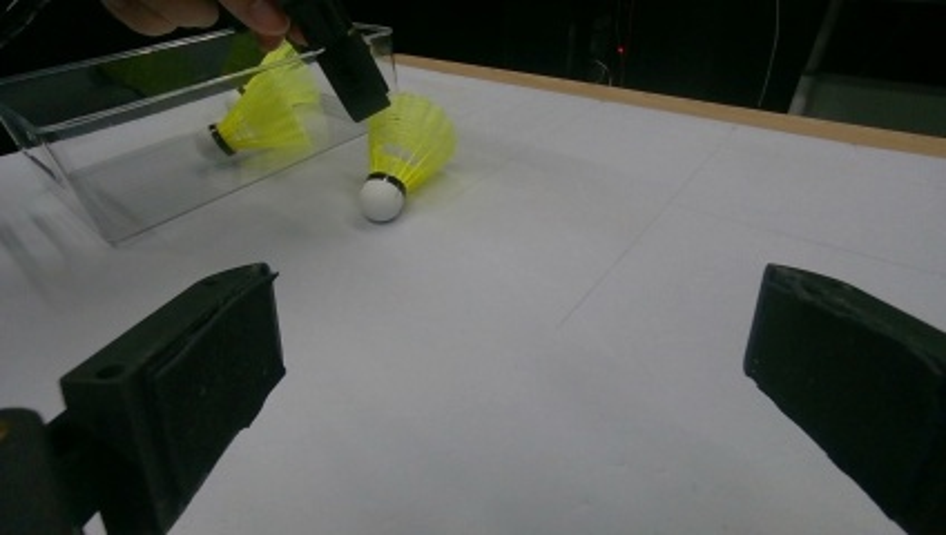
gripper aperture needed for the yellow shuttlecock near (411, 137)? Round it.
Approximately 5 cm
